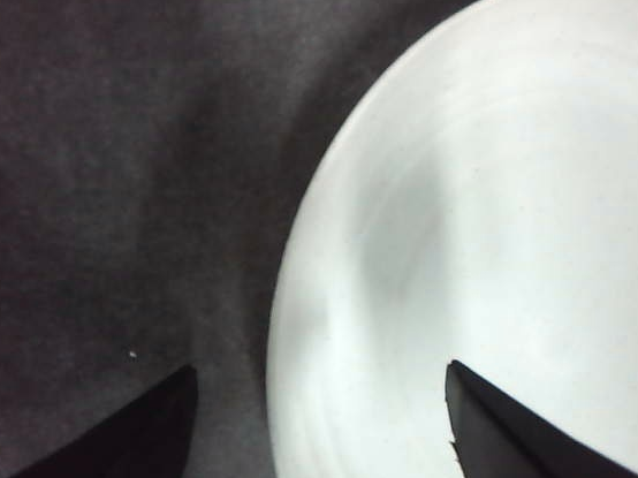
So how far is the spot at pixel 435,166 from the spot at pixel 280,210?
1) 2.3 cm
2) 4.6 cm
2
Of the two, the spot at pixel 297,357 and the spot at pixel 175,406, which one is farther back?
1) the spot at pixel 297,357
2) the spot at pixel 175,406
1
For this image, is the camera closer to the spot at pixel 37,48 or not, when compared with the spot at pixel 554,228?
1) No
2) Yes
2
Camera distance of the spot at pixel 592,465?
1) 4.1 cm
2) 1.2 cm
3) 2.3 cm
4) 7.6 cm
4
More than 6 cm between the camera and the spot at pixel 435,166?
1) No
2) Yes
2
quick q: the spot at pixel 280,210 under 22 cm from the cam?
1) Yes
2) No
1
